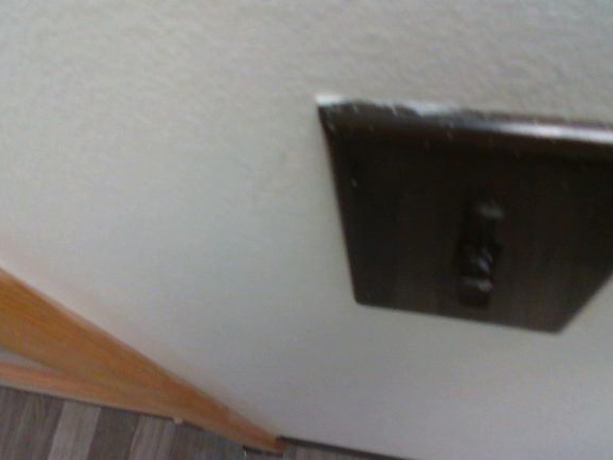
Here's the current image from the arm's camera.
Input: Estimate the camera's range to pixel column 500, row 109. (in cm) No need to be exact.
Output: 13 centimeters, roughly.
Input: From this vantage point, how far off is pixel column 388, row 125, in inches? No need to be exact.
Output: Looks like 5 inches.
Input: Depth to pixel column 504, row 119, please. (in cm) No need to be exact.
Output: 13 centimeters or so.
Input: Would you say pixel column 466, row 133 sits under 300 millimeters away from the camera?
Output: yep
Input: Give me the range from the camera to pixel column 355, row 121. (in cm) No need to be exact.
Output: I'd estimate 14 centimeters.
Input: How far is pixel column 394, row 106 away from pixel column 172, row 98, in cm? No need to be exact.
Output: approx 5 centimeters
